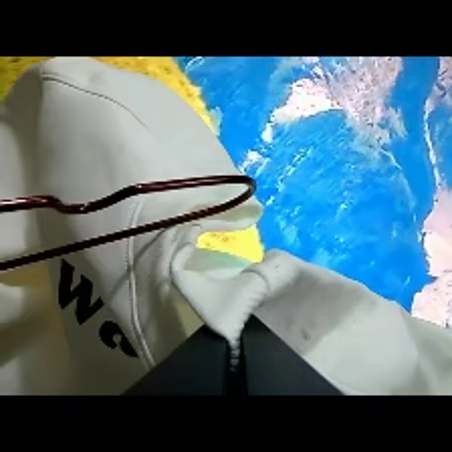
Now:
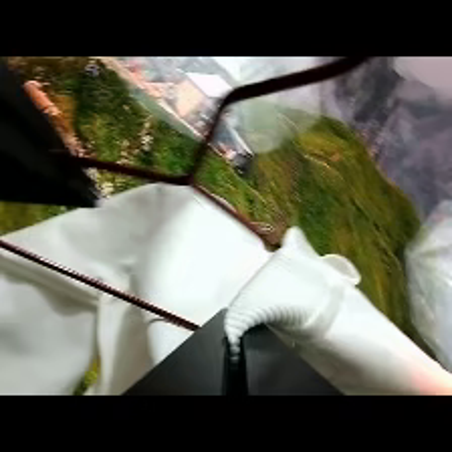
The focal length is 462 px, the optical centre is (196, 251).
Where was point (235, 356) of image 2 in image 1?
on the gripper
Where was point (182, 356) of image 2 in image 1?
on the gripper
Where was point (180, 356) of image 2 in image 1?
on the gripper
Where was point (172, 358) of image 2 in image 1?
on the gripper
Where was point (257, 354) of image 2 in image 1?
on the gripper
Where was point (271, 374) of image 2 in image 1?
on the gripper
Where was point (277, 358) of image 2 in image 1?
on the gripper
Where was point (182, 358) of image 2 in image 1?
on the gripper
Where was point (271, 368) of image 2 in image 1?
on the gripper
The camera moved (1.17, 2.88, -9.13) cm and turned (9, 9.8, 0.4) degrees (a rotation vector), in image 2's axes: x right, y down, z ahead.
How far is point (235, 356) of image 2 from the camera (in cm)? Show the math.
Same point in image 1: it moves with the camera, so can't triangulate
Depth by eye ≈ 13.6 cm
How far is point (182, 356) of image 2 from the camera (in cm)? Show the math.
Same point in image 1: it moves with the camera, so can't triangulate
Depth by eye ≈ 12.3 cm
